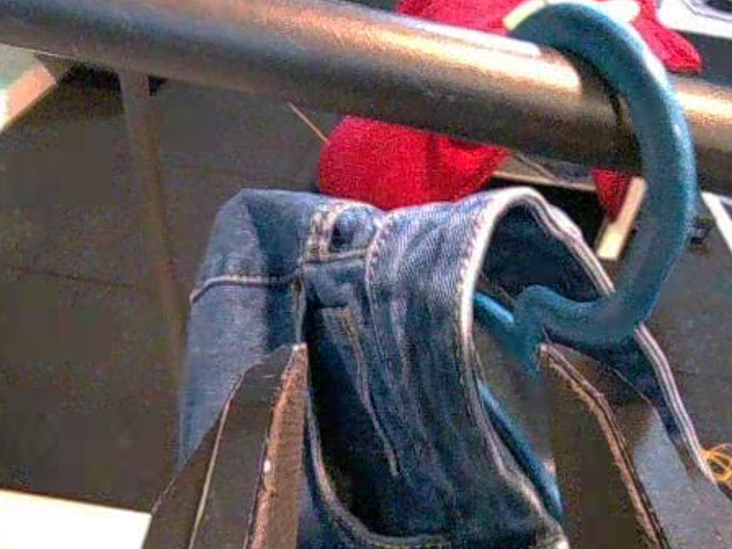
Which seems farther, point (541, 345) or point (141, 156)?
point (141, 156)

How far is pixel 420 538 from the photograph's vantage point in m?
0.157

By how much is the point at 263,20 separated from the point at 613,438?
90 millimetres

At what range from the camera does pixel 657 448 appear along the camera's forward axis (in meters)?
0.079

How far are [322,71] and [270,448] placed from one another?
0.069m

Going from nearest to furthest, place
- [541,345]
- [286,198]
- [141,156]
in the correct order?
[541,345], [286,198], [141,156]

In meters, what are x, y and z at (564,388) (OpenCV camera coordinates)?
(0.029, 0.016, 0.095)

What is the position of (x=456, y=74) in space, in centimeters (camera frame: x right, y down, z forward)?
(1.6, -3.5, 11.7)

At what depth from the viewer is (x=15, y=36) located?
125mm

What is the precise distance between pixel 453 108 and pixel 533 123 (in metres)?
0.015

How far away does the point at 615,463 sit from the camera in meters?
0.079

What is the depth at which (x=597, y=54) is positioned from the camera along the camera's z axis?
0.377 feet

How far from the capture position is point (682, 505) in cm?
7.2

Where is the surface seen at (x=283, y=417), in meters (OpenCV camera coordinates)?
(-0.011, 0.019, 0.088)

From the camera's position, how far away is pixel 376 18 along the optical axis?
0.389ft

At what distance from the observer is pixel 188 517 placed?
0.072m

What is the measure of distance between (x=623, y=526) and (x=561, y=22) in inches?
3.42

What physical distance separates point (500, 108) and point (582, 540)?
2.84 inches

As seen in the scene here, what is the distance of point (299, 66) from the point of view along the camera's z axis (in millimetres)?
119

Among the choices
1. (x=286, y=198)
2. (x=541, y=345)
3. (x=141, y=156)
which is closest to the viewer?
(x=541, y=345)

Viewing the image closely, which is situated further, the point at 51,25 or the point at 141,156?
the point at 141,156
